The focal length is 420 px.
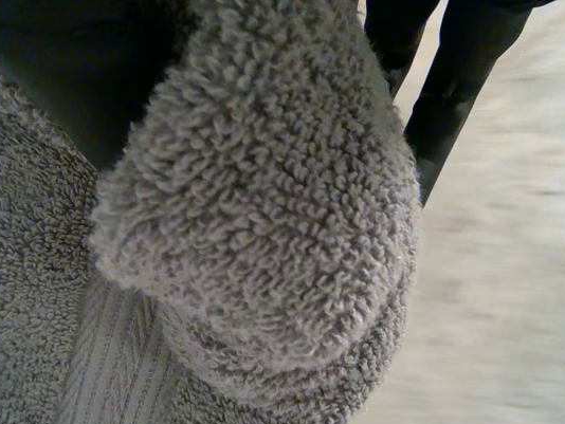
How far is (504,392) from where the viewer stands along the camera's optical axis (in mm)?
442

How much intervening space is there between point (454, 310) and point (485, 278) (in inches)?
2.11

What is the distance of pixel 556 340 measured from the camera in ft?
1.488

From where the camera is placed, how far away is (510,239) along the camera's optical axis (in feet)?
1.666

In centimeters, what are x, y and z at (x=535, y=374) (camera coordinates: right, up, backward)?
(26.8, -17.2, -44.4)

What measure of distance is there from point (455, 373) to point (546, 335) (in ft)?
0.350

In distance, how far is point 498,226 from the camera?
516 millimetres

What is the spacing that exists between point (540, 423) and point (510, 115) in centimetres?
38.1

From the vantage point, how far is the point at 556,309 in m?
0.467

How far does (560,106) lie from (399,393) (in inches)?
17.13

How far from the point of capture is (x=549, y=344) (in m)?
0.453

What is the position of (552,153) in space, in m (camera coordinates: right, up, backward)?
(0.347, 0.075, -0.542)

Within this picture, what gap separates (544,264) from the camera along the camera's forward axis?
1.601 ft

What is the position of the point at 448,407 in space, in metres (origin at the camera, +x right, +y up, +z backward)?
(0.177, -0.209, -0.446)

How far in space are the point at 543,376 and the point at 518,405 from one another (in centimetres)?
4.0

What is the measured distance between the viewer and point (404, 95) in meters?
0.624

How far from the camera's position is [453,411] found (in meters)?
0.444
